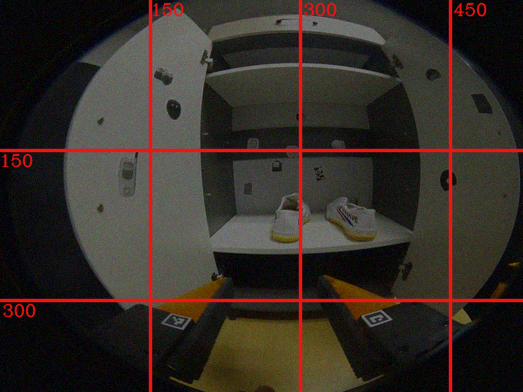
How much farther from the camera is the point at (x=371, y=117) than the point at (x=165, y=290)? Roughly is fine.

Along the optical axis, the point at (x=371, y=117) lies beyond the point at (x=165, y=290) by 257 millimeters.

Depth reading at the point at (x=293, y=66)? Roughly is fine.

Looking through the camera, the point at (x=293, y=66) is about 290 millimeters away.

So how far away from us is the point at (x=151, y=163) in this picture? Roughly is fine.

Relative to the camera, the point at (x=151, y=163) sits at a depth of 194 millimeters.

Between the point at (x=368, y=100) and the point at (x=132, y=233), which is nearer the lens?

Between the point at (x=132, y=233) and the point at (x=368, y=100), the one more in the foreground is the point at (x=132, y=233).

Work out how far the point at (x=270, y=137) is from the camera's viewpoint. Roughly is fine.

The point at (x=270, y=137) lies at roughly 560 millimeters from the camera.

